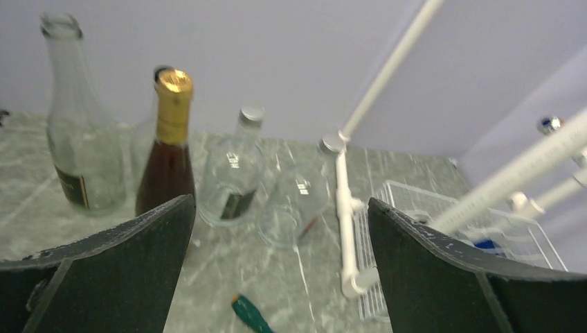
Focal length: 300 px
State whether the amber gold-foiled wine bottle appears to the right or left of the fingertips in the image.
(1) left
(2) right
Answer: 1
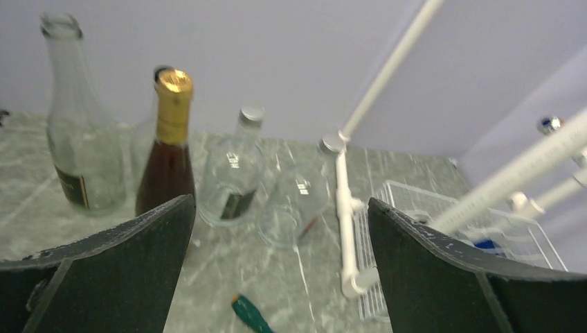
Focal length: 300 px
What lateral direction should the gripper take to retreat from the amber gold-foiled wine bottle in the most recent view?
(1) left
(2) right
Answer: 2
